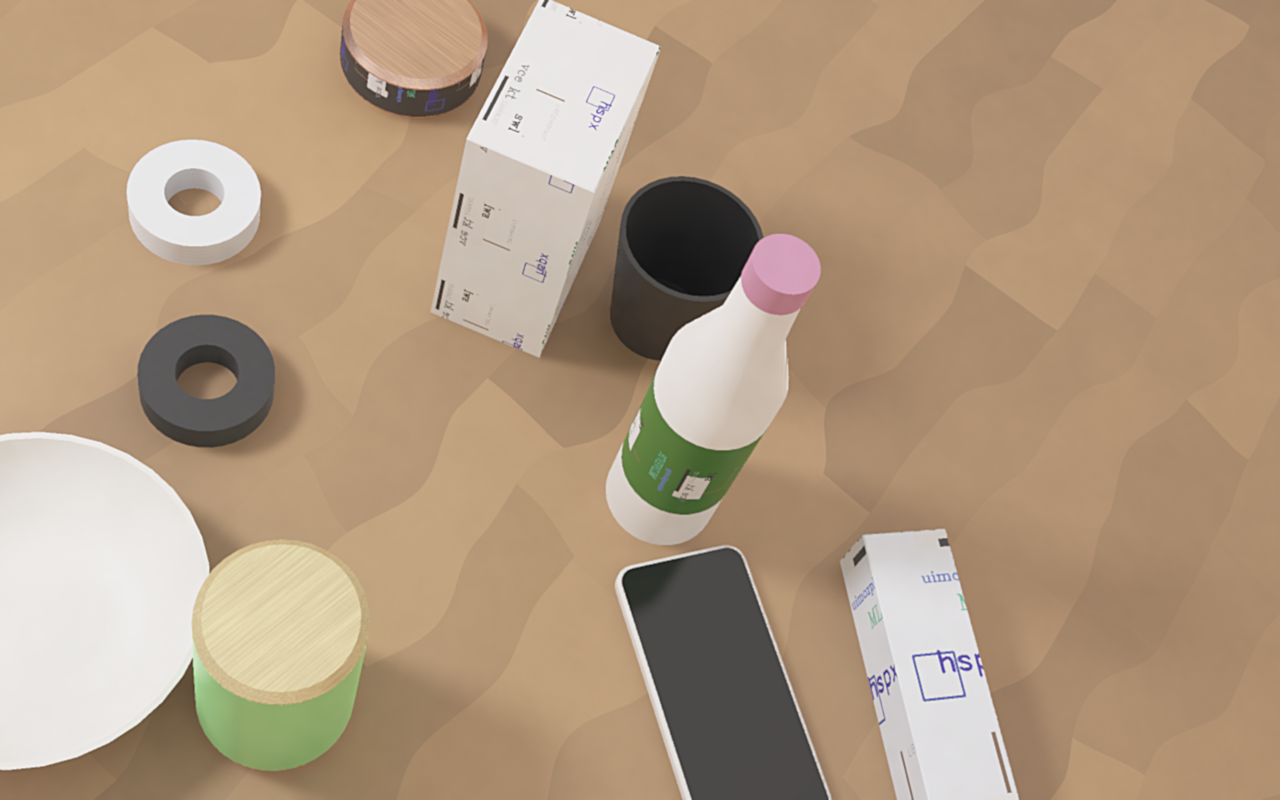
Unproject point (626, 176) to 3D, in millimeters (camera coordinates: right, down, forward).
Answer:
(-8, -135, 968)

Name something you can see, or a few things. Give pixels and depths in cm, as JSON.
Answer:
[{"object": "cup", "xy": [680, 255], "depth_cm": 91.6}]

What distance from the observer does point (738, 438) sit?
750 mm

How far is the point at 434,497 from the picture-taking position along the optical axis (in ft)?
2.759

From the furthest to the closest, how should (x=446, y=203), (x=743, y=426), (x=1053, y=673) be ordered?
(x=446, y=203) → (x=1053, y=673) → (x=743, y=426)

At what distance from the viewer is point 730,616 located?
83.7cm

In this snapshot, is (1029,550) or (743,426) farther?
(1029,550)

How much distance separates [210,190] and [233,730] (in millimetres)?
329

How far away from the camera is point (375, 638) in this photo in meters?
0.798

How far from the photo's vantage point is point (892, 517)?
897mm

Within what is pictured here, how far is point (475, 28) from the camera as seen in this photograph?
3.119 ft

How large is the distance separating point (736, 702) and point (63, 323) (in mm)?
401

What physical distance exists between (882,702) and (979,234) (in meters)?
0.327

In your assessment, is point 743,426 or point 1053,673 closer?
point 743,426

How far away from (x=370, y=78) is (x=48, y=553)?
327 millimetres

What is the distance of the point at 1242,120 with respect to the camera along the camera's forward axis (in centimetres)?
110.8

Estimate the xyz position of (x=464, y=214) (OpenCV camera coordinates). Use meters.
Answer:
(-0.088, -0.093, 0.806)

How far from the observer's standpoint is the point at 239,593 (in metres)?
0.680
